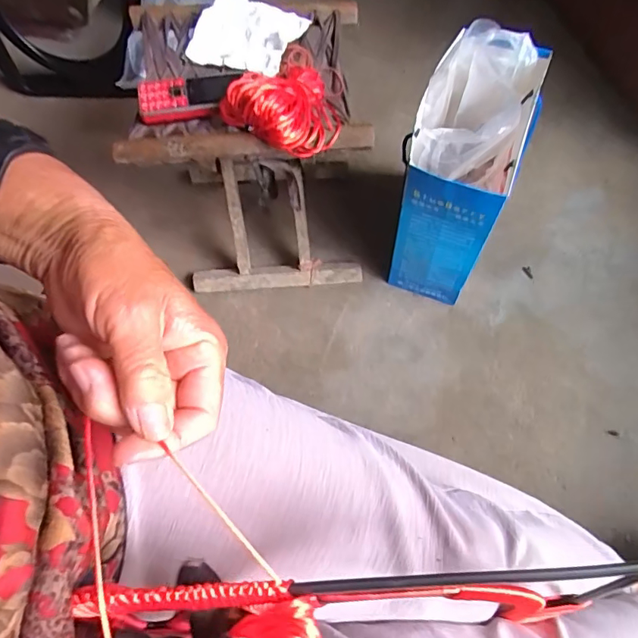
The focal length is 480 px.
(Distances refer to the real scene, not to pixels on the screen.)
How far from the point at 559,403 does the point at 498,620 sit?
42.5cm

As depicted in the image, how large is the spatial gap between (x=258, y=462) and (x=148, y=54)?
0.542 meters

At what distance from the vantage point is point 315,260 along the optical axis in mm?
799

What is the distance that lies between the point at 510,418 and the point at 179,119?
0.594 metres

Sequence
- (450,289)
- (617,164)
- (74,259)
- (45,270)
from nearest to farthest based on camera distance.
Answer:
1. (74,259)
2. (45,270)
3. (450,289)
4. (617,164)

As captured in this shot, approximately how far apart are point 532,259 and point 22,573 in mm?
813

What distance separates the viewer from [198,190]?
895 millimetres

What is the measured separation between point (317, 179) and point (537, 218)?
40.8cm

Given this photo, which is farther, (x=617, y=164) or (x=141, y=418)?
(x=617, y=164)

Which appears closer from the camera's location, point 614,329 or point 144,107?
point 144,107

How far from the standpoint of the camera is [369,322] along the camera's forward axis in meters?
0.782

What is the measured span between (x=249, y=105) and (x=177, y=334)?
0.342 m

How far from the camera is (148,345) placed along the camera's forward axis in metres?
0.221

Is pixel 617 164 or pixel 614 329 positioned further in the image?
pixel 617 164

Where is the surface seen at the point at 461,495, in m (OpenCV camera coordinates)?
(0.126, 0.156, 0.413)

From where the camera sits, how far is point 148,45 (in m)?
0.623

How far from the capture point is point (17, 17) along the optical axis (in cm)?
102.4

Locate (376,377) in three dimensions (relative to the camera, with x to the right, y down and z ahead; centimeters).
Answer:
(9.1, 9.1, 73.6)

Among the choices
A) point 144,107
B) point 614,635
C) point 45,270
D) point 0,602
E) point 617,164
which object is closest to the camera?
point 0,602

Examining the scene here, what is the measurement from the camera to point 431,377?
733 mm

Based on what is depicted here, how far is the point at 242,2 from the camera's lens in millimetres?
602

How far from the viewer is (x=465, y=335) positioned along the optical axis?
0.762 metres

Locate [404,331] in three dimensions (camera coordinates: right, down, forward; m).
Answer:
(0.139, 0.021, 0.770)
